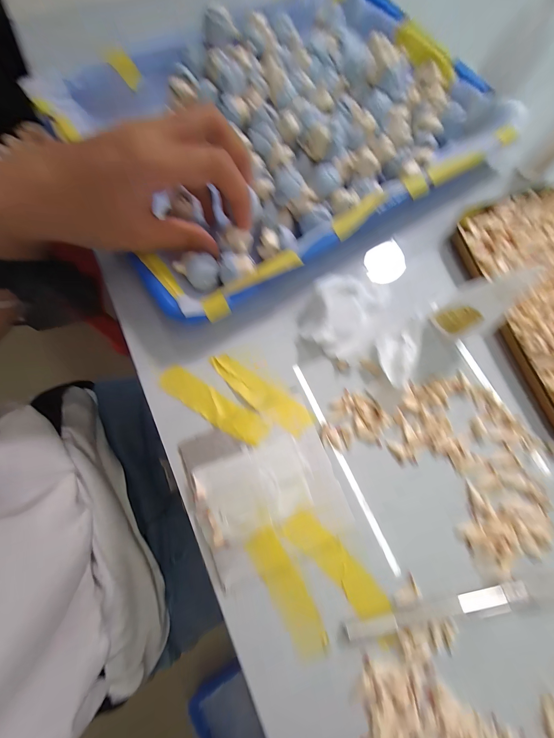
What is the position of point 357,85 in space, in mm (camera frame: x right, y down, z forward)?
(70, -246, 228)

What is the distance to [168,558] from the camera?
0.297 m

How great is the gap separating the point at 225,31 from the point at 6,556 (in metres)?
0.440

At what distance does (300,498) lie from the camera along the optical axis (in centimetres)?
16.7

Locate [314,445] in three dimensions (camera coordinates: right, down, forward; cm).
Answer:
(2.6, 5.2, 17.7)

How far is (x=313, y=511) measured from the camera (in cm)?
16.7

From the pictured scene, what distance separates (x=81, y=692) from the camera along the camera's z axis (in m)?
0.186

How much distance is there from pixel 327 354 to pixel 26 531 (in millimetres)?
253

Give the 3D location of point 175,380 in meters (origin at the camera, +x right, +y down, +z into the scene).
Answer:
(-0.073, 0.008, 0.188)

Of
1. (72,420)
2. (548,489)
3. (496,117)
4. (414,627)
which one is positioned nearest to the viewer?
(414,627)

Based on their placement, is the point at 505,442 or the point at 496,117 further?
the point at 496,117

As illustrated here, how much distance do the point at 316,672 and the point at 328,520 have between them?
0.264ft

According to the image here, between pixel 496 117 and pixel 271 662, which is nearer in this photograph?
pixel 271 662

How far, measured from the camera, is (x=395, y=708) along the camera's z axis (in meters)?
0.145

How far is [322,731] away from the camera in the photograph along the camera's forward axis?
146mm

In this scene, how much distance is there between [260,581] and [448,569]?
0.382ft

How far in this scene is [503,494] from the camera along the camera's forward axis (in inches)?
6.78

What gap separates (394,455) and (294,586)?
0.103m

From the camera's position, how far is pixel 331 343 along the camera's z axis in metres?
0.187

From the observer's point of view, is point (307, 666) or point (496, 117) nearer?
point (307, 666)

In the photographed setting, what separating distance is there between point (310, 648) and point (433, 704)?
7.2 centimetres

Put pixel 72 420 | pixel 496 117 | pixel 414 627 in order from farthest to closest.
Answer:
1. pixel 72 420
2. pixel 496 117
3. pixel 414 627

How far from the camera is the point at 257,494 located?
0.539 feet
